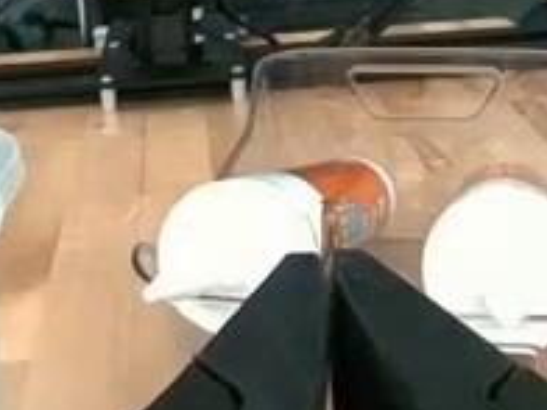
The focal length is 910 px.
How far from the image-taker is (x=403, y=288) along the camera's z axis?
0.094 meters

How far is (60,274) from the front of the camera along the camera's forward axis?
0.486m

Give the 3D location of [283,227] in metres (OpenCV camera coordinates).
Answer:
(0.003, 0.006, 0.281)

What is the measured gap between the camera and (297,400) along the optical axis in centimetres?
6.8

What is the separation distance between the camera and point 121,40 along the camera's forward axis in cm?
77.4

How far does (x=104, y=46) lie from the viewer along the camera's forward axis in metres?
0.776

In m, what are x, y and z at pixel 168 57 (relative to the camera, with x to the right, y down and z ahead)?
(-0.088, -0.123, 0.742)

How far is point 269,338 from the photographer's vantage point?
7.9cm

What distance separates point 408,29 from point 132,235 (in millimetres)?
417

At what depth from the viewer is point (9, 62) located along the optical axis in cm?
84.3

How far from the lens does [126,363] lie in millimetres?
409

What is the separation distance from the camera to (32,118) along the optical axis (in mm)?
720

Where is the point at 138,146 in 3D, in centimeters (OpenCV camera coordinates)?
(-9.9, -4.3, 65.7)
